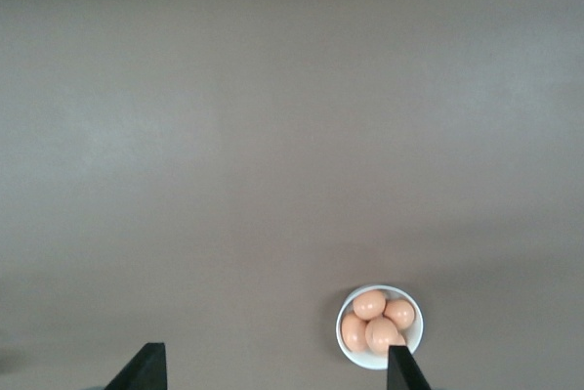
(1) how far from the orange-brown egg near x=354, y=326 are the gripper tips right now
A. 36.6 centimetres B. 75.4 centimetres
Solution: A. 36.6 centimetres
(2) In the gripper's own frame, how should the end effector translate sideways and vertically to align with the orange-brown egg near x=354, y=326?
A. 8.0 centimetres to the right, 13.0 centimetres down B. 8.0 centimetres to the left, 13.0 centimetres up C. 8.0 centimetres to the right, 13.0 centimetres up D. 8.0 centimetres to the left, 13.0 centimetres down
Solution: A. 8.0 centimetres to the right, 13.0 centimetres down
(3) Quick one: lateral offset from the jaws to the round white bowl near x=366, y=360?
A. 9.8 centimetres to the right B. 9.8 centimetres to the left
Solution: A. 9.8 centimetres to the right
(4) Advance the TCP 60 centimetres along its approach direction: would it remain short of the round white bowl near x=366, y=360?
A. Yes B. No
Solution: B. No
